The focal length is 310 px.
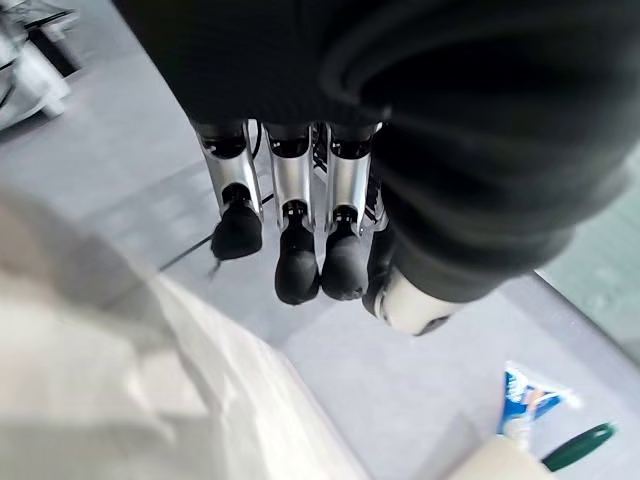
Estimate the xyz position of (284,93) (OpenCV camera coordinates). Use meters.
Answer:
(-0.010, -0.038, 0.071)

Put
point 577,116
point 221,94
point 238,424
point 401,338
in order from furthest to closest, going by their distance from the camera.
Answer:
point 401,338 > point 238,424 > point 221,94 > point 577,116

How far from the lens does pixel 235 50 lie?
0.062m

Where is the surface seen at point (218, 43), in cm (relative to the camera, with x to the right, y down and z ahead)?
(-2.1, -4.2, 6.1)

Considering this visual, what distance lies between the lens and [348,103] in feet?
0.226

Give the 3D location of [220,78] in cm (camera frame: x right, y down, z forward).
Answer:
(-2.4, -4.1, 7.1)

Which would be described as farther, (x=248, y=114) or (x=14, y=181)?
(x=14, y=181)

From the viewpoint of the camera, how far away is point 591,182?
0.054 meters

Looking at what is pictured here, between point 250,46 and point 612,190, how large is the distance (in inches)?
2.90

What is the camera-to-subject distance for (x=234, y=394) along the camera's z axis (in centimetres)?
22.8

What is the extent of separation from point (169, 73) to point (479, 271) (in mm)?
85

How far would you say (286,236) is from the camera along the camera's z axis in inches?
5.13

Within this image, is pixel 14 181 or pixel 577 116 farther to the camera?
pixel 14 181

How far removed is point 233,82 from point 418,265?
0.064 m

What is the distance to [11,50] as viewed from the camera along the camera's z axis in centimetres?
44.9

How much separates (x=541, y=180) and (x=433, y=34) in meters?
0.031

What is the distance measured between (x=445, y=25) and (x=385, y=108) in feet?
0.056

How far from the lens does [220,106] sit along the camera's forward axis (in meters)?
0.080

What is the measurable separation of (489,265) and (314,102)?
5.6cm

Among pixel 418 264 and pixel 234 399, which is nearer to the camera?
pixel 418 264

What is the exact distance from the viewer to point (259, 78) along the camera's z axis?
2.70 inches

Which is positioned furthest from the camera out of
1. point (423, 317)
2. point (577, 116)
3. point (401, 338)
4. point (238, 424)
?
point (401, 338)

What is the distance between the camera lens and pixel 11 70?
459 mm
